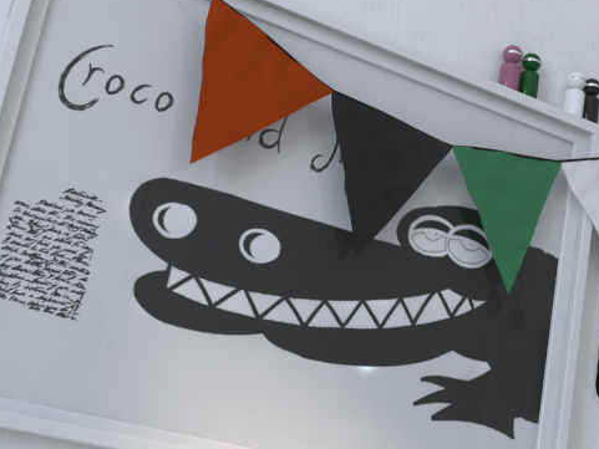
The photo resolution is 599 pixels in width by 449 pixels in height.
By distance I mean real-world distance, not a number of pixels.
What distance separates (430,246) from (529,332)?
160mm

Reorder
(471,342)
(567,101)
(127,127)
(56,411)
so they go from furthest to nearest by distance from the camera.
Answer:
(567,101) → (471,342) → (127,127) → (56,411)

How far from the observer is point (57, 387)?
1.01 meters

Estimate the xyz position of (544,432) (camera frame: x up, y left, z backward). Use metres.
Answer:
(-0.24, -0.28, -1.24)

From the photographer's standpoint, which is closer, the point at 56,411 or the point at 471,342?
the point at 56,411

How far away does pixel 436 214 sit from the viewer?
1.22m

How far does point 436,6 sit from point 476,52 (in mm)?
73

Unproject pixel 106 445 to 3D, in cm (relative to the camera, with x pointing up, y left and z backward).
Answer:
(-20, 17, -101)

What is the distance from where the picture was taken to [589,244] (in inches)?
51.3

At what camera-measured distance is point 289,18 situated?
1.18 meters

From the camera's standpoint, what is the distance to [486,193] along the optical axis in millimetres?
1237

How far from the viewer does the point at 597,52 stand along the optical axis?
1.40 metres

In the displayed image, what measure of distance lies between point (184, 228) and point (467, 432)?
383mm

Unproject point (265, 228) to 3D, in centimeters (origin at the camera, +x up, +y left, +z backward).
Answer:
(0, 3, -112)

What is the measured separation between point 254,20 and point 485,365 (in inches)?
17.8

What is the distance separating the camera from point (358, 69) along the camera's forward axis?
47.5 inches

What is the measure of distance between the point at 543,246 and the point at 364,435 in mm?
325

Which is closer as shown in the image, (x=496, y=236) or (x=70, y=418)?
(x=70, y=418)

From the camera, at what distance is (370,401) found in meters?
1.15

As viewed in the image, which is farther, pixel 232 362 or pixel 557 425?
pixel 557 425

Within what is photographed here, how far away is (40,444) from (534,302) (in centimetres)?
57

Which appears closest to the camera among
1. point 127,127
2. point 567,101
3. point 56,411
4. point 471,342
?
point 56,411

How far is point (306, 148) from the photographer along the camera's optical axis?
1.16 m
